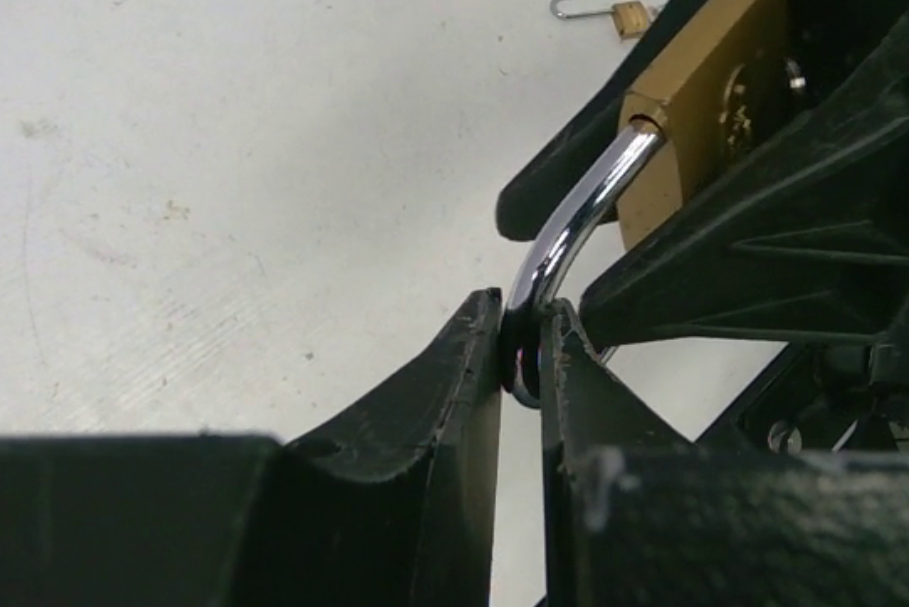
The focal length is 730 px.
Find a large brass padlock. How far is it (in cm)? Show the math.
Pixel: (708, 91)
Endpoints: (617, 201), (787, 16)
Span in pixels = √((787 − 617)² + (201 − 16)²) = 251 px
True span ≈ 5.8 cm
Distance from the camera = focal length × true span ÷ span in pixels = 730 × 5.8 ÷ 251 = 16.9 cm
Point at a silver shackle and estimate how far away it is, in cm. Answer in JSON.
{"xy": [580, 212], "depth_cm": 14.1}
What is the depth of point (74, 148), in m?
0.460
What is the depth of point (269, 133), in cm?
50.2
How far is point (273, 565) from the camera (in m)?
0.035
